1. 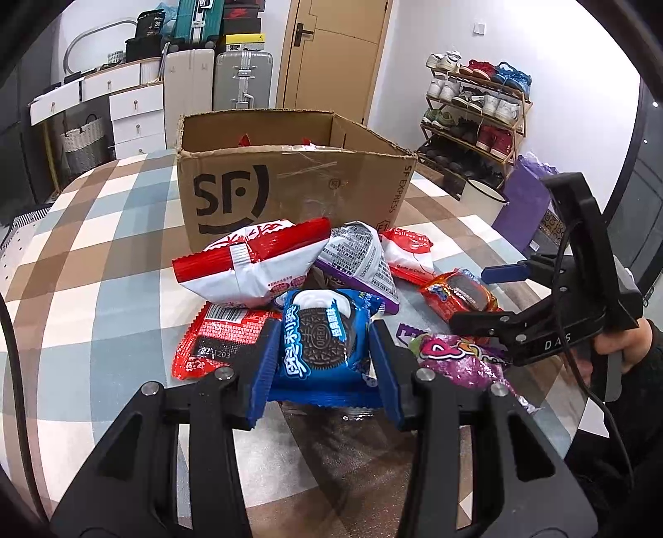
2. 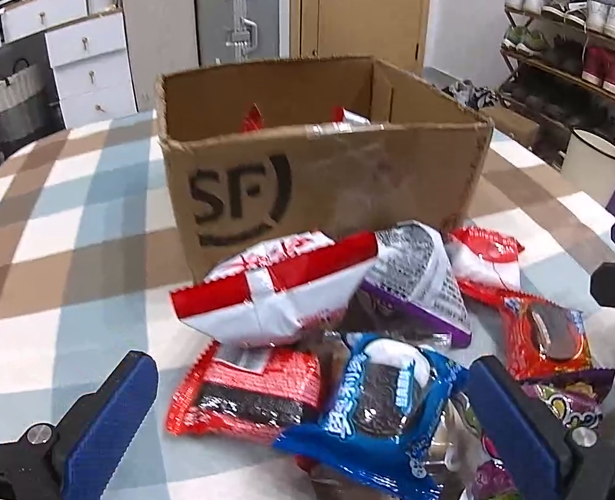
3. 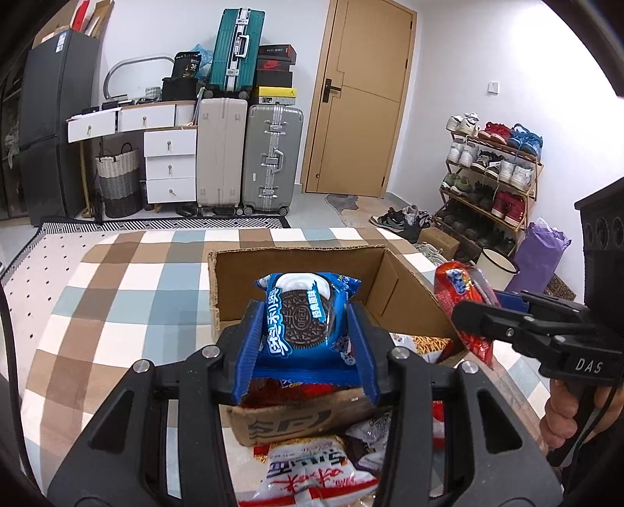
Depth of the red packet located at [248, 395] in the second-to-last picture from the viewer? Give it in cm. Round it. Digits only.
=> 20
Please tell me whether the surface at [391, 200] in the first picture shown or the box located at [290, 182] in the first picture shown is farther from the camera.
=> surface at [391, 200] in the first picture shown
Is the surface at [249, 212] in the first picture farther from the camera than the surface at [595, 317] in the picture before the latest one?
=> No
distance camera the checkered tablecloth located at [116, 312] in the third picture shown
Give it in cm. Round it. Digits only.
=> 31
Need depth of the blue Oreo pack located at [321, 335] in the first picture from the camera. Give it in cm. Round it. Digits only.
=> 11
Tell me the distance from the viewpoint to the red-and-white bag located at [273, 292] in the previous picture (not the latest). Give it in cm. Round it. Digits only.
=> 20
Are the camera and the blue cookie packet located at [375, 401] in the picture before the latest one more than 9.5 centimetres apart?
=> Yes
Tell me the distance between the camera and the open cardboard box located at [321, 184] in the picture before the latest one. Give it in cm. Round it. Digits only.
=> 26
